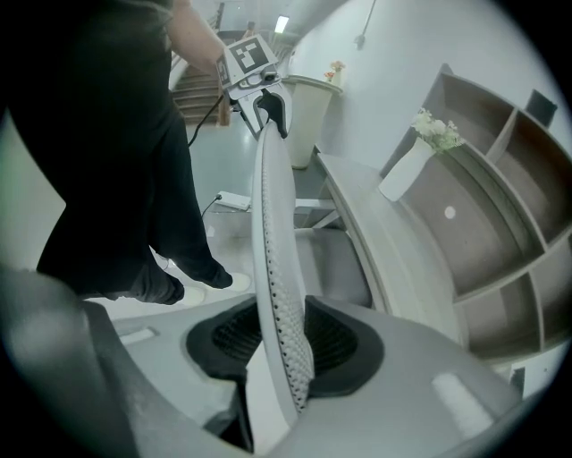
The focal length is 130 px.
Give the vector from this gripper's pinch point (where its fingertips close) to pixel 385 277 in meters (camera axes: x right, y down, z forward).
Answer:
(0.232, 0.059, 0.150)

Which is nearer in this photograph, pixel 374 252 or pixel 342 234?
pixel 374 252

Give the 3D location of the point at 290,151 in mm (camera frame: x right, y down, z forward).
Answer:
(33, -752, 1216)

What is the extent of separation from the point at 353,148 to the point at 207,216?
1.212m

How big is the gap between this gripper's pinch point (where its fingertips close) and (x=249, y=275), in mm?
908

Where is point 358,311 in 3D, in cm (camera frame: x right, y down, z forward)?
(4.4, 5.1, 6.9)

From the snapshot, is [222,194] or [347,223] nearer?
[347,223]

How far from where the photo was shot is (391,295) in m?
0.233

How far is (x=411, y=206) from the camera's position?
0.468 m

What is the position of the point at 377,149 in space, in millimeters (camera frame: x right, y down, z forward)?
(593, -512, 708)

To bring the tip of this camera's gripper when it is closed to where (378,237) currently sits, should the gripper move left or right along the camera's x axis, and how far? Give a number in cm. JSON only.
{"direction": "right", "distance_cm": 25.4}

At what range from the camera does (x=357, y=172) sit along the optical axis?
52.1 centimetres

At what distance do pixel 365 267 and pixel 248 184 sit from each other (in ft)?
3.297

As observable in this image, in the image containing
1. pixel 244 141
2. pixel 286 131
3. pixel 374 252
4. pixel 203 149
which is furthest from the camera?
pixel 244 141

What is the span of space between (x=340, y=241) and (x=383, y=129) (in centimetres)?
78.7

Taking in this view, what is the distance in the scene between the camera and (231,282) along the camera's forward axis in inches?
32.25

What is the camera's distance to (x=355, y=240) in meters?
0.393

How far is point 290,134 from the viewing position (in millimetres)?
1104

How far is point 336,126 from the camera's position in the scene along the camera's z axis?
1.098 m

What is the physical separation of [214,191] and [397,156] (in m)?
1.158

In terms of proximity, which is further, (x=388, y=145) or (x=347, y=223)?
(x=388, y=145)

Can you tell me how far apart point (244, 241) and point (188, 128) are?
90.64 inches

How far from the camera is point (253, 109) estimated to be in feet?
0.669

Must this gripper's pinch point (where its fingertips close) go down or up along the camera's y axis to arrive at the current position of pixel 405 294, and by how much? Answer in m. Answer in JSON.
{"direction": "down", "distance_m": 0.104}

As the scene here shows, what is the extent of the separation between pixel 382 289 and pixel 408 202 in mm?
474

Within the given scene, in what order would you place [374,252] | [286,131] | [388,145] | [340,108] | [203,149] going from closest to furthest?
[286,131]
[374,252]
[388,145]
[340,108]
[203,149]

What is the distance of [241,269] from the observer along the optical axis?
0.937m
